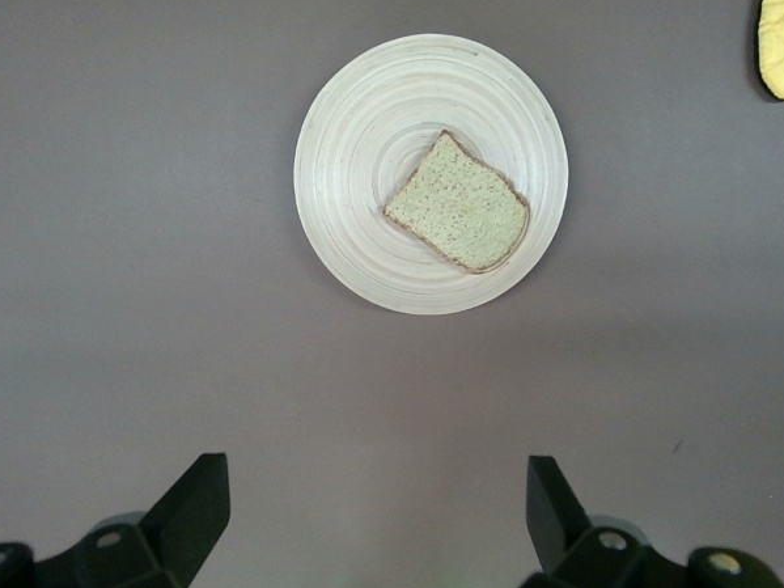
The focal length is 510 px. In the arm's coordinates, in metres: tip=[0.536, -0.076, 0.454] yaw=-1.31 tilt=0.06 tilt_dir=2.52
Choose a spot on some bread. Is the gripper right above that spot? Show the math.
Bread: at (458, 220)
Going straight down, the gripper lands at: (418, 300)
Offset right in the picture ≈ 0.047 m
Offset up in the picture ≈ 0.090 m
Picture right, in the arm's axes = (cos(yaw), sin(yaw)) = (cos(-1.31), sin(-1.31)) = (0.258, -0.966)
Picture up, in the arm's axes = (-sin(yaw), cos(yaw)) = (0.966, 0.258)
Move = offset right * picture right + offset up * picture up = 0.047 * (0.258, -0.966) + 0.090 * (0.966, 0.258) = (0.099, -0.022) m
Goal = tip + move = (0.536, -0.076) + (0.099, -0.022) = (0.635, -0.098) m
Distance to move = sqrt(0.099^2 + (-0.022)^2) = 0.101 m
Lined up (within 0.02 m)? 0.101 >= 0.02, so no
